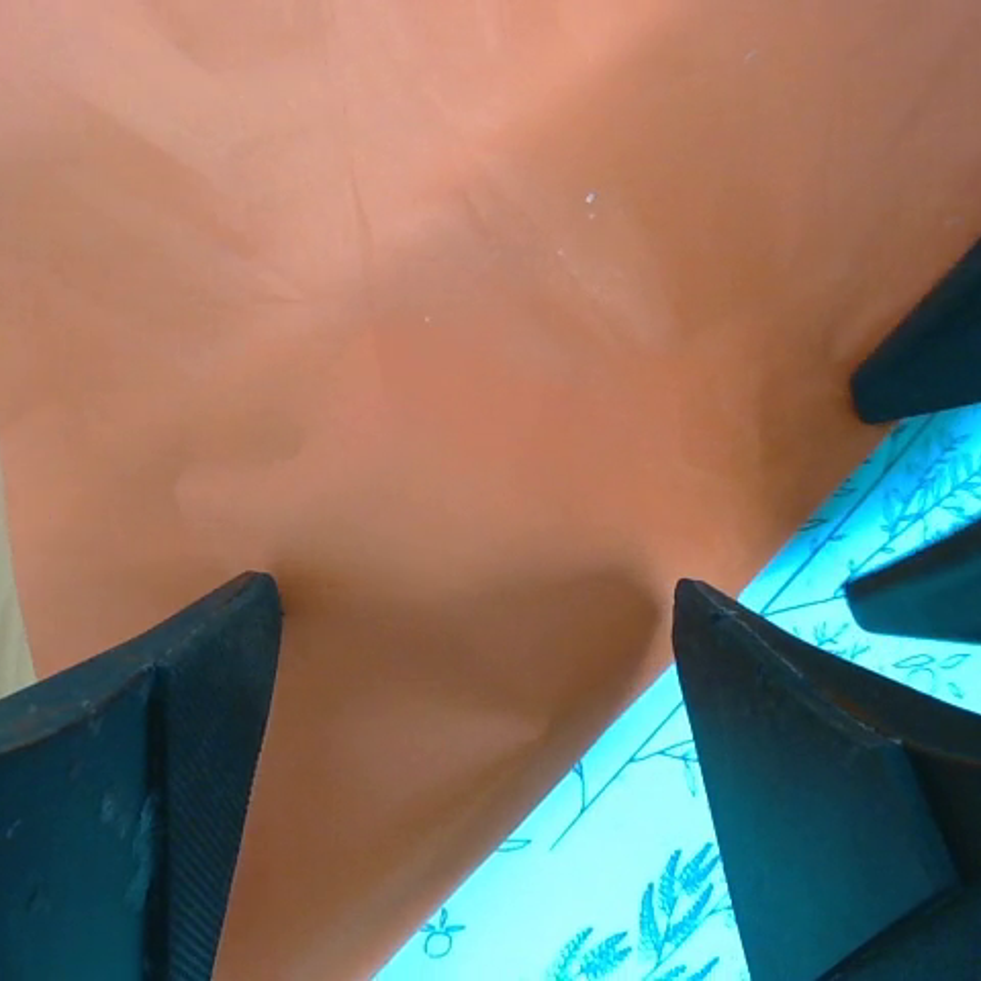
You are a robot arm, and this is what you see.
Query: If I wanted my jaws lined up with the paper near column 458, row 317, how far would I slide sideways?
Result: 4 millimetres to the left
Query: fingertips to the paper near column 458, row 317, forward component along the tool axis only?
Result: 55 millimetres
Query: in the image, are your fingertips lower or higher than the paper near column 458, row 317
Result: lower
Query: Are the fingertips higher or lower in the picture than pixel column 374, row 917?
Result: higher
